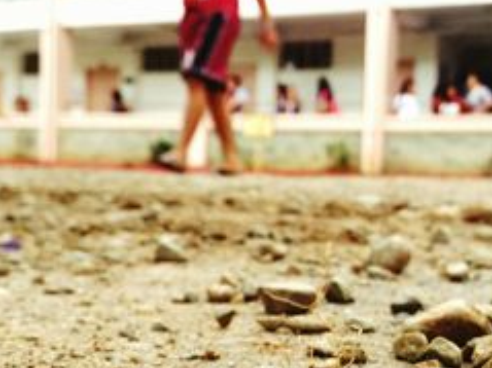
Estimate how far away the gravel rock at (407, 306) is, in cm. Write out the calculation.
Endpoints: (390, 311), (423, 302)
Real size ≈ 8.6 cm
Size in the image = √((423 - 390)² + (311 - 302)²) = 34 px
Focal length ≈ 1040 px
Distance from the camera = focal length × real size / size in the image = 1040 × 8.6 / 34 = 263.1 cm
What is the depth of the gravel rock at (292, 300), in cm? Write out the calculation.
Endpoints: (259, 298), (319, 298)
Real size ≈ 14.6 cm
Size in the image = 319 - 259 = 60 px
Distance from the camera = focal length × real size / size in the image = 1040 × 14.6 / 60 = 253.1 cm
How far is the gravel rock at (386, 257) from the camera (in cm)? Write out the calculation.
Endpoints: (370, 247), (411, 259)
Real size ≈ 14.0 cm
Size in the image = √((411 - 370)² + (259 - 247)²) = 43 px
Distance from the camera = focal length × real size / size in the image = 1040 × 14.0 / 43 = 338.6 cm
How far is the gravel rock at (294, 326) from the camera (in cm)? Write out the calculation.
Endpoints: (258, 324), (331, 326)
Real size ≈ 16.3 cm
Size in the image = √((331 - 258)² + (326 - 324)²) = 73 px
Distance from the camera = focal length × real size / size in the image = 1040 × 16.3 / 73 = 232.2 cm
